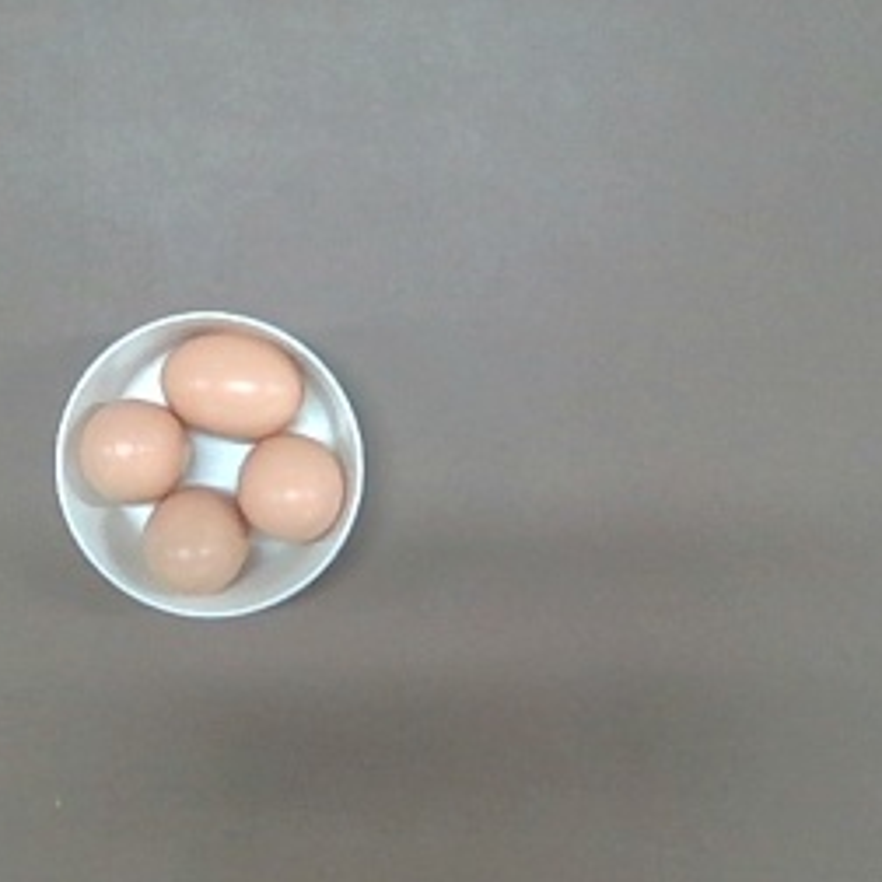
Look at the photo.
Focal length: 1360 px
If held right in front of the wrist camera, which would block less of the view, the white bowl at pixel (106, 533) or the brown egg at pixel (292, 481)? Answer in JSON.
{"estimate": "the brown egg"}
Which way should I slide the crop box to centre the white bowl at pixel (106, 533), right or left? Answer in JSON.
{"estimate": "left"}
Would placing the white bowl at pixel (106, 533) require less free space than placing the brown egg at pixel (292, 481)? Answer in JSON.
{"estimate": "no"}
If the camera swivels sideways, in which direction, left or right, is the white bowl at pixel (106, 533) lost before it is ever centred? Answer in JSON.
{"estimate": "right"}
